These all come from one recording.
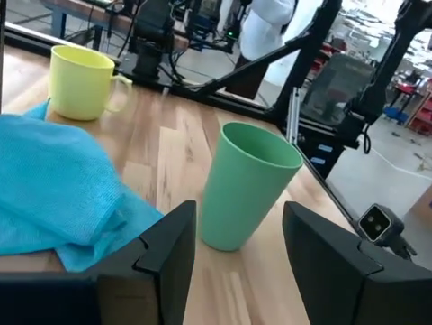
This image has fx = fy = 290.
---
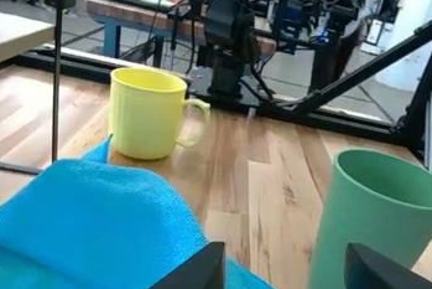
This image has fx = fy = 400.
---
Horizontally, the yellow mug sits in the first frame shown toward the left.
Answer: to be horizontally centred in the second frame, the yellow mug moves right.
